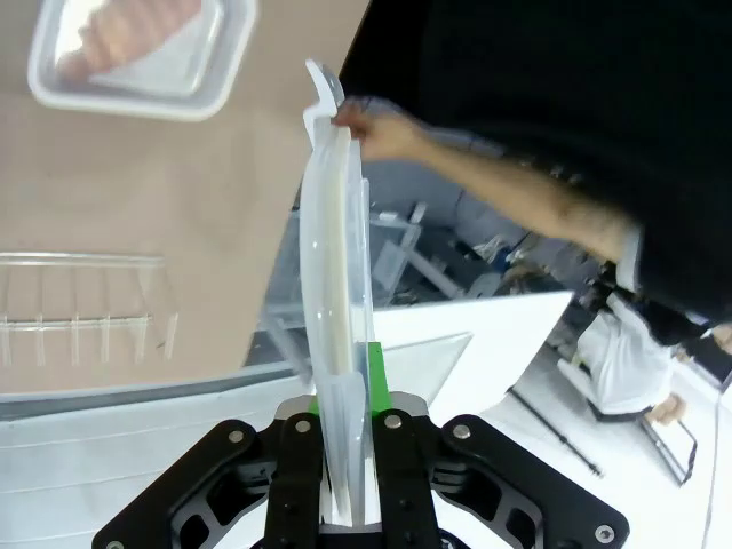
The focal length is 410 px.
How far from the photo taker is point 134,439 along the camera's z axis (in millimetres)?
1434

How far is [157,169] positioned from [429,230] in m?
1.794

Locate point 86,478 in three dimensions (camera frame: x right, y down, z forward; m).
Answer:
(-1.035, 0.724, 1.169)

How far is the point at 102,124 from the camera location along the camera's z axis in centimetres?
33.1

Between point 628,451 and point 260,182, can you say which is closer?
point 260,182

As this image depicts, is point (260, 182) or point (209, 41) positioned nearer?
point (209, 41)

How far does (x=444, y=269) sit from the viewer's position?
2004mm

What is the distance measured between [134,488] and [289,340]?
905mm

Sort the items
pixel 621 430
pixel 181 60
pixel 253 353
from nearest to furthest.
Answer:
pixel 181 60, pixel 253 353, pixel 621 430

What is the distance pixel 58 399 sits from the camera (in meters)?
1.350

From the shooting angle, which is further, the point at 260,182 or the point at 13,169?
the point at 260,182

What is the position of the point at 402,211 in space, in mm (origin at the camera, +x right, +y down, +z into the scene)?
(173, -349, 2011)

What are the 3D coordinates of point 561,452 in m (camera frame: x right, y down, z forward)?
(1.183, 1.032, 2.204)

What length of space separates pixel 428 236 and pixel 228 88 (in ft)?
5.894

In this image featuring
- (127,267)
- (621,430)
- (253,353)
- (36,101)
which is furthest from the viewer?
(621,430)

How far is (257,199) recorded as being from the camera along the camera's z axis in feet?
1.624

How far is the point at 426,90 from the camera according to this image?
1.699 feet

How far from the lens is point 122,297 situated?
1.463ft

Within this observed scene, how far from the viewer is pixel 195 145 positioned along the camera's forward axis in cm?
40.7

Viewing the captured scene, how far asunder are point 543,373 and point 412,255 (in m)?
1.892

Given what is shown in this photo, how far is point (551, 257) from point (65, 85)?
3510 mm

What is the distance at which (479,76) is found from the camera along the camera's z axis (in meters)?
0.433

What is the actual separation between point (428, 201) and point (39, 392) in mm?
1908
